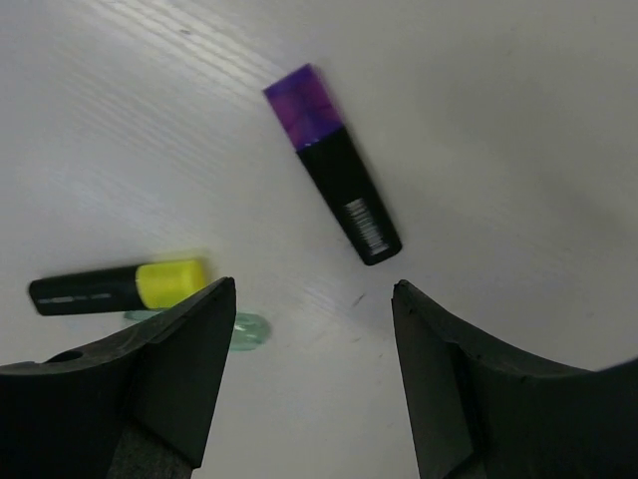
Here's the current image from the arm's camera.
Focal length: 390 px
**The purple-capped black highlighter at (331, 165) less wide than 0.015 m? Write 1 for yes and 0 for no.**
0

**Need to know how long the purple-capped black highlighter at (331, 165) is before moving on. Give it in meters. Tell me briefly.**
Probably 0.103 m.

